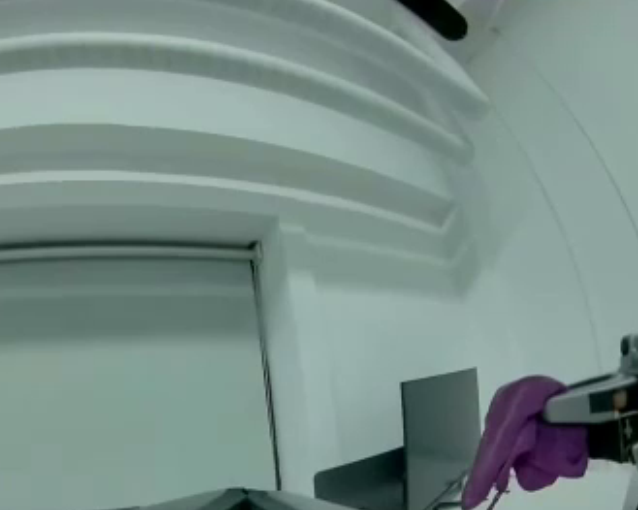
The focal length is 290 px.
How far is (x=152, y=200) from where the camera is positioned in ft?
2.631

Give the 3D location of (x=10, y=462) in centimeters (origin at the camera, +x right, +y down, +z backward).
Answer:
(-84.7, 52.0, -37.6)

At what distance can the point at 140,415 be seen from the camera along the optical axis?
0.657 m

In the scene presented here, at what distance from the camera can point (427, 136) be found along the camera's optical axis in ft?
3.702

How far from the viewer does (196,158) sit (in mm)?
964

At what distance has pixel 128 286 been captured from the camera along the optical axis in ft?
2.743

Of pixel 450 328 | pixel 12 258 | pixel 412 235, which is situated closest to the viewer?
pixel 12 258

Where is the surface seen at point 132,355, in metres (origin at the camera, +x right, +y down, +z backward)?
(-0.566, 0.285, -0.734)

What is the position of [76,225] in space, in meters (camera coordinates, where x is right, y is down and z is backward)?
(-0.729, -0.141, -0.737)

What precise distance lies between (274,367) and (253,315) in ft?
0.693

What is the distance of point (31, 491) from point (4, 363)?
15.90 inches

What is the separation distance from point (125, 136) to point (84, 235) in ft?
1.131

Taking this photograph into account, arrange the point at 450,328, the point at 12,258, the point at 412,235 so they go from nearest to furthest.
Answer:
the point at 12,258 < the point at 450,328 < the point at 412,235

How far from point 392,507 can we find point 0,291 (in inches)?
56.53

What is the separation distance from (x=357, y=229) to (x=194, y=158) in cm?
67.3

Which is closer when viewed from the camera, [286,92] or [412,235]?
[286,92]

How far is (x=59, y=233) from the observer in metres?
0.731

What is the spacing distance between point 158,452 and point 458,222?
1709 mm

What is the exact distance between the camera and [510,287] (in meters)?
1.336

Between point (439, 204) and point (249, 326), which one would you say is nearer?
point (249, 326)

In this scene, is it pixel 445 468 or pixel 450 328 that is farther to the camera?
pixel 450 328

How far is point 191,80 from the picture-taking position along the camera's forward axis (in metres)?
1.010

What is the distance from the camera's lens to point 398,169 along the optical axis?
4.608ft
